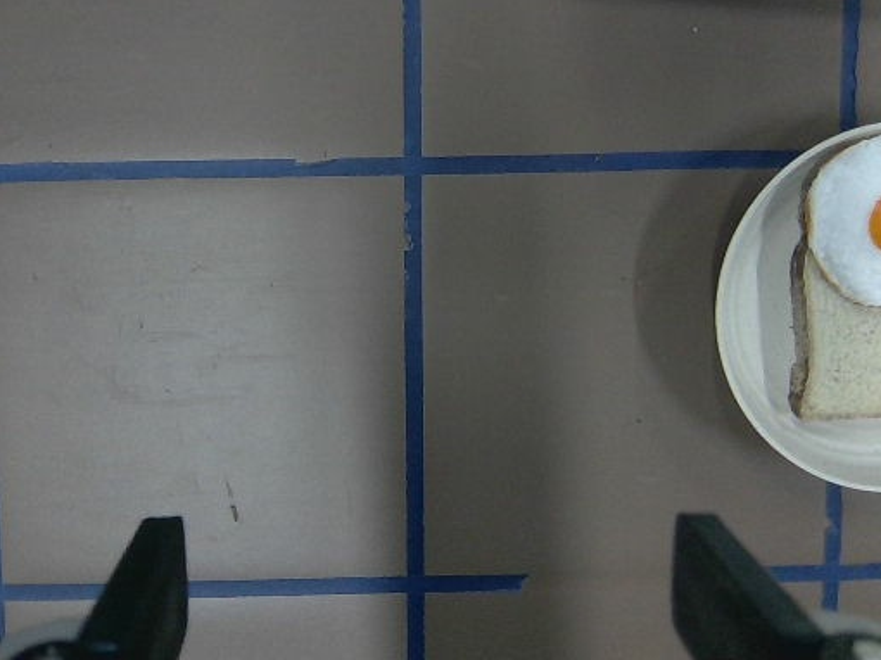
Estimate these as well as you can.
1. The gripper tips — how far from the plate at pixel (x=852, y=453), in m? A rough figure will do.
about 0.39 metres
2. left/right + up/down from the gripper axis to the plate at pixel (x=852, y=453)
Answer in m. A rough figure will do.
right 0.26 metres; down 0.09 metres
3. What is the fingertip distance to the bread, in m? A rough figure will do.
about 0.37 metres
